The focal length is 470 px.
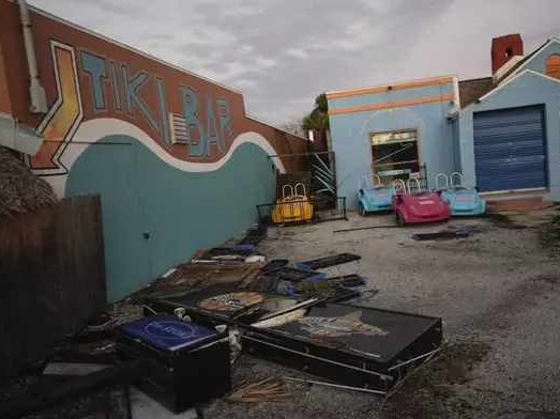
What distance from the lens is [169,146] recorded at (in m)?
8.80

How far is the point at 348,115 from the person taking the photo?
51.8ft

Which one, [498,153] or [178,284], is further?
[498,153]

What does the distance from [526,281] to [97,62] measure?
681 centimetres

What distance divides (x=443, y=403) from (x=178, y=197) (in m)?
6.62

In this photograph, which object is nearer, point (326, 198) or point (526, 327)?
point (526, 327)

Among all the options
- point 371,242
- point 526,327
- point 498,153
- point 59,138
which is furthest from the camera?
point 498,153

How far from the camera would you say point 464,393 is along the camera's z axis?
3.53 meters

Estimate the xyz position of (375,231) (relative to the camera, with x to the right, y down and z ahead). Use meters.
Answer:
(2.29, 0.53, 11.19)

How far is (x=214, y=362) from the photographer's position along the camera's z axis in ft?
12.2

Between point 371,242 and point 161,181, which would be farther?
point 371,242

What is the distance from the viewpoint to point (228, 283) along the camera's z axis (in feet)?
22.9

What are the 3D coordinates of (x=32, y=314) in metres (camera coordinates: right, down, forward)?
(-2.41, 1.03, 4.71)

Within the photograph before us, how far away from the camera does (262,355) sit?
4381 millimetres

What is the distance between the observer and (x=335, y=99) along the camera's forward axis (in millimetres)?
15752

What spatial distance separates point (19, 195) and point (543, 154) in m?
13.7

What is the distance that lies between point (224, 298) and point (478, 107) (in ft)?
36.9

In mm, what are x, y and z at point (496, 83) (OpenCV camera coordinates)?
(8445, -4912, 17931)

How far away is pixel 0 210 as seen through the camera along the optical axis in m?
4.43

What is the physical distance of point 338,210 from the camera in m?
15.8

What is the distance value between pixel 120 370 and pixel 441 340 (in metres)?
2.77

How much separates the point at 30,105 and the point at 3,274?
215 centimetres

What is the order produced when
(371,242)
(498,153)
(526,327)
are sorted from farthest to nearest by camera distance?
(498,153), (371,242), (526,327)
